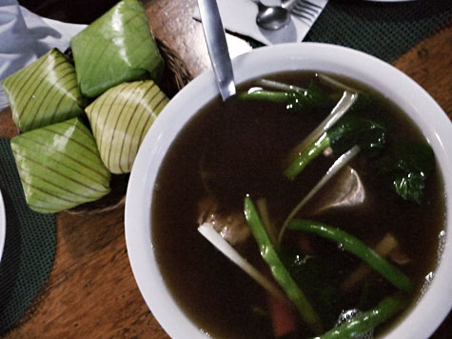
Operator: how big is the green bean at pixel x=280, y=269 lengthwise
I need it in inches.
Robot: Roughly 3.9 inches
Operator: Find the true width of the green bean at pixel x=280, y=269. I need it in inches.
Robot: Roughly 0.3 inches
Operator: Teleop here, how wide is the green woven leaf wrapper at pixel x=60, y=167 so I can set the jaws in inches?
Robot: Roughly 2.9 inches
